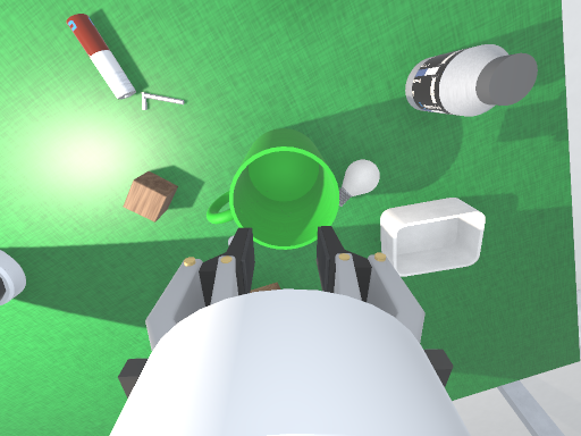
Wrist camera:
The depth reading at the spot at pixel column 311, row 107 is 26.9 cm.
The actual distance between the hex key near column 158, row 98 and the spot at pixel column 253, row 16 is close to 11.8 cm.
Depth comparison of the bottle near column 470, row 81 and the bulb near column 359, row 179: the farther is the bulb.
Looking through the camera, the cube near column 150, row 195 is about 26.8 cm away.
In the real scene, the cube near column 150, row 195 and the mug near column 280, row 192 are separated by 13.8 cm, point to point.
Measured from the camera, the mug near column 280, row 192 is 30.3 cm away.
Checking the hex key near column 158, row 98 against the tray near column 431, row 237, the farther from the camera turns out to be the tray.
